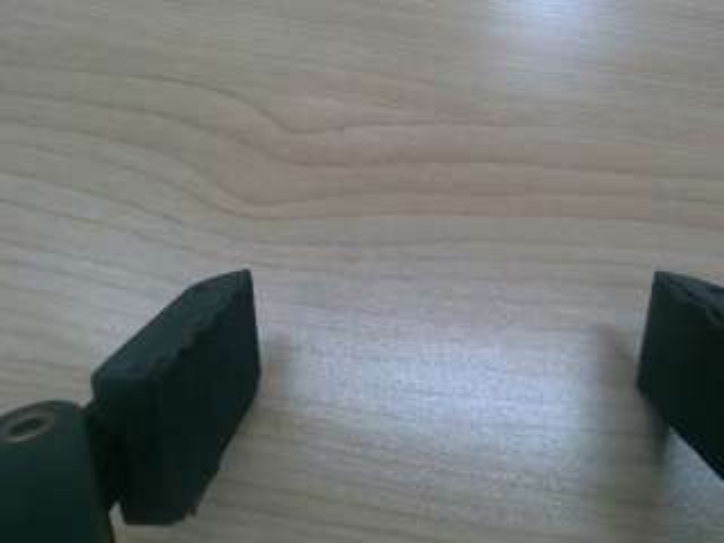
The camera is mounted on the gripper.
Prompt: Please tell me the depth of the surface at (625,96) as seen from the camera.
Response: Approximately 0.137m.

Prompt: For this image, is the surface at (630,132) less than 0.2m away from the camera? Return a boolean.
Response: true

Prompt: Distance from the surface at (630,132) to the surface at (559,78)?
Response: About 0.027m apart.

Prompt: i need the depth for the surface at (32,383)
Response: Estimated at 0.113m.

